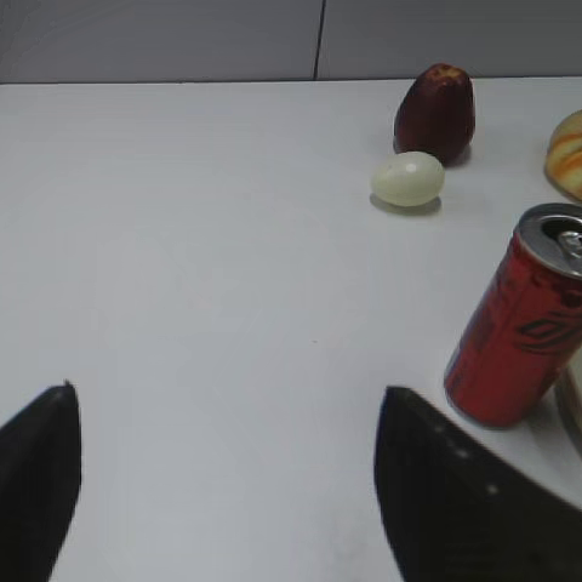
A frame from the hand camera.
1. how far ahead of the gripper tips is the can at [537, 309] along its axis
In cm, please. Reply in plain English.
18.2 cm forward.
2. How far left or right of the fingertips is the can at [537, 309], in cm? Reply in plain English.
For the can at [537, 309]: 16.2 cm to the right.
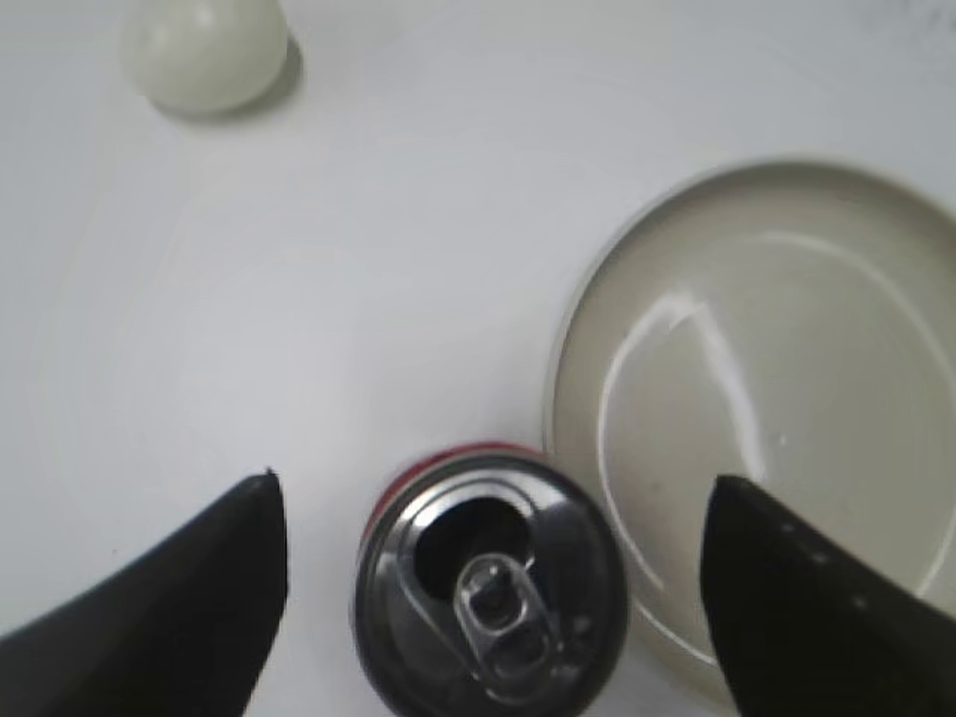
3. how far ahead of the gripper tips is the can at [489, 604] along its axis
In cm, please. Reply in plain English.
2.6 cm forward.
